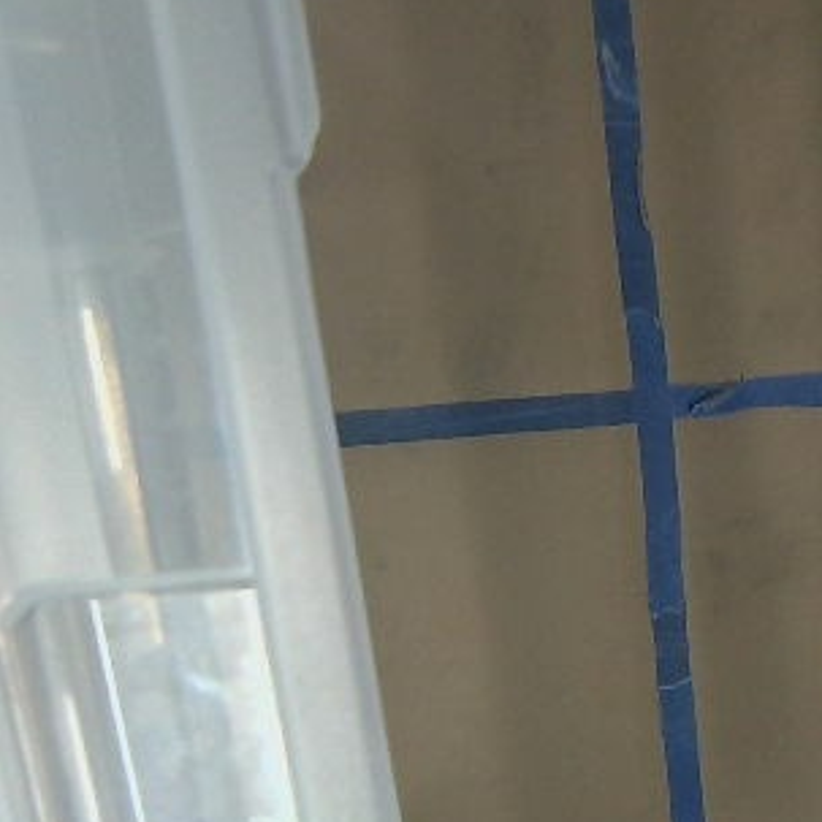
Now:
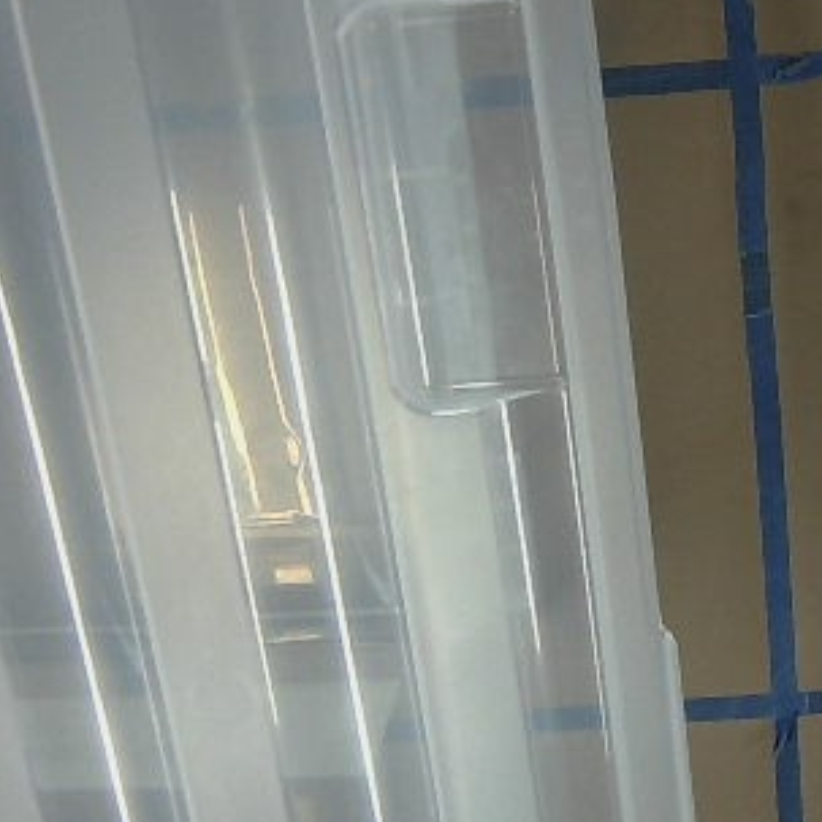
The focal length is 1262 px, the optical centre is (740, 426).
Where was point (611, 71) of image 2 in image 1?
[483, 409]
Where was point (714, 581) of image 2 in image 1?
out of view
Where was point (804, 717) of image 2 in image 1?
out of view
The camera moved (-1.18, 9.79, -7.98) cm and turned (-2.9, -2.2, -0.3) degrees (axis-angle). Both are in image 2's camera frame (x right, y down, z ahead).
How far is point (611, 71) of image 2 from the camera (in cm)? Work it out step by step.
Same point in image 1: (483, 409)
Lens distortion: small
With the camera's turn undone = (483, 409) rotated by (2.9, 2.2, 0.3) degrees = (533, 344)
Shift in y = 344 - 71 = 273 px
Pixels from centre = 344 - 426 = -82 px
Depth = (focal length * move down - pixels from centre * move ahead) / shift = (1262 * 9.79 - (-82) * (-7.98)) / 273 = (12354.98 - 654.36) / 273 = 11700.62 / 273 = 42.9 cm
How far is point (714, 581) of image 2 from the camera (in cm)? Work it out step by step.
Same point in image 1: out of view, so can't triangulate
Estimated depth ~ 48.3 cm
